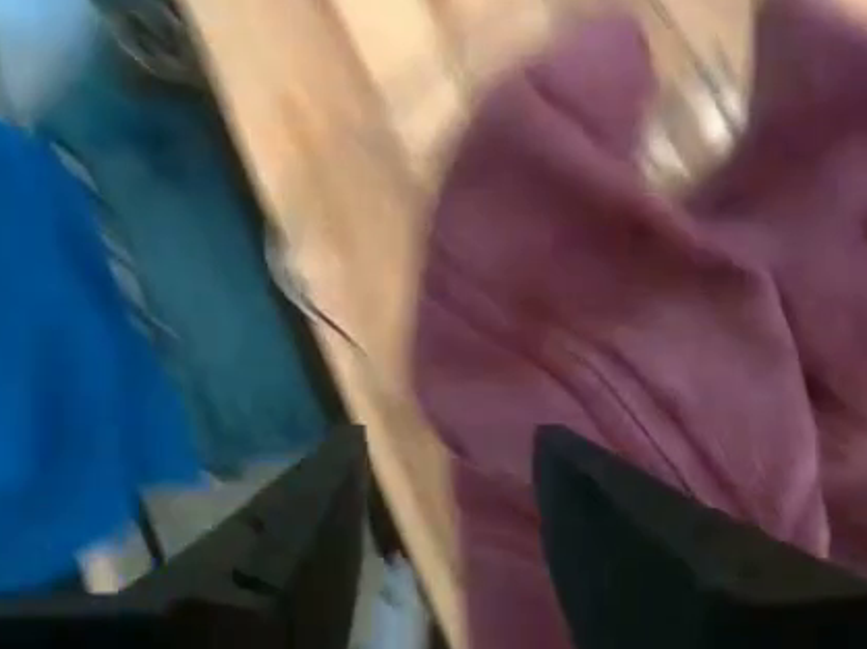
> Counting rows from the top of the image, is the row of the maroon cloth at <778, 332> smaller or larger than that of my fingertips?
The row number is smaller for the maroon cloth at <778, 332>.
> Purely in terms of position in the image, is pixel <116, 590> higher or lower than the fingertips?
In the image, pixel <116, 590> appears lower than the fingertips.
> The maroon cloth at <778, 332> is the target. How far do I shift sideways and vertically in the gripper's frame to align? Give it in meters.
The gripper should go 0.129 meters to the right and 0.029 meters down.
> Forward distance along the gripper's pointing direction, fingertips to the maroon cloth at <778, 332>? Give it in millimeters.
It's 133 millimeters.
